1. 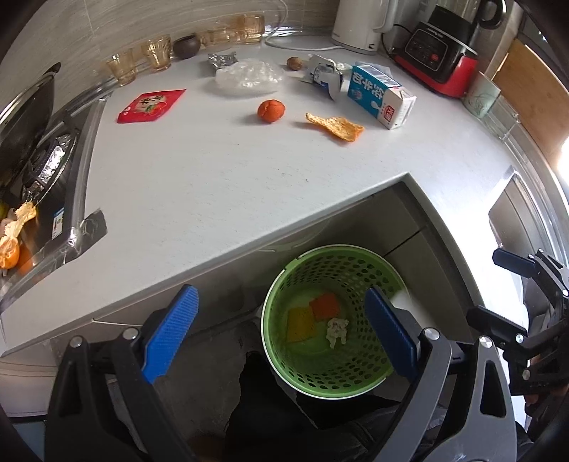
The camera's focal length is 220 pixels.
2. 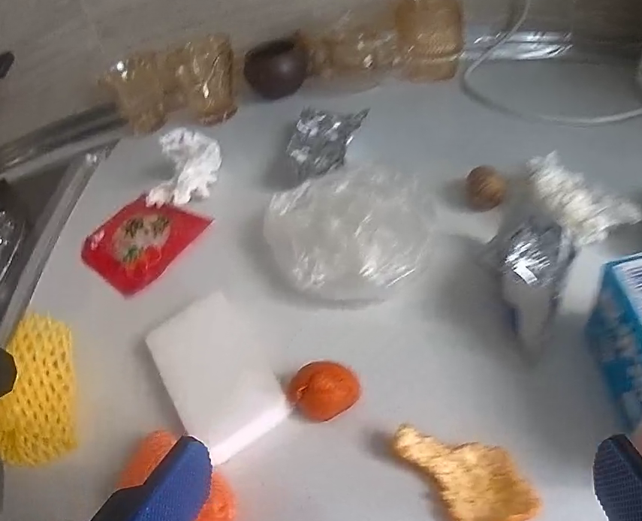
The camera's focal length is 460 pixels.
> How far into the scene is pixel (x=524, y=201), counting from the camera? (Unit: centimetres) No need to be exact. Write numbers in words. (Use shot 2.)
Twenty-seven centimetres.
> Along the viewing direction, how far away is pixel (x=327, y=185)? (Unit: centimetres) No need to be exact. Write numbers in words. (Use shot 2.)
Thirty-four centimetres.
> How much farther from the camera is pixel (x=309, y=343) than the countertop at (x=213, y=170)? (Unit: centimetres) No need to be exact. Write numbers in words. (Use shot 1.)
Twenty-nine centimetres.
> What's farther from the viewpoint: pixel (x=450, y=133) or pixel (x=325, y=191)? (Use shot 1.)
Pixel (x=450, y=133).
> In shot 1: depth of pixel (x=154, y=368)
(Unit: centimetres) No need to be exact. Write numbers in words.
Six centimetres.
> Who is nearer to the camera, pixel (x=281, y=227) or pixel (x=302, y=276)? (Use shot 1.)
Pixel (x=281, y=227).
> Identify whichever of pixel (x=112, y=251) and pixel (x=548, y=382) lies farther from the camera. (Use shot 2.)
Pixel (x=112, y=251).
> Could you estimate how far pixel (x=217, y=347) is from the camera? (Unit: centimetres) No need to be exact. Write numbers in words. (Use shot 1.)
Ninety centimetres.
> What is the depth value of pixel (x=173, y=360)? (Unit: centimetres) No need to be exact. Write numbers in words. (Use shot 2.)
Twenty-seven centimetres.
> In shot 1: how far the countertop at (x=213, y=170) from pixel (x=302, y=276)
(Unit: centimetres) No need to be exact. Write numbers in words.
Thirty centimetres.
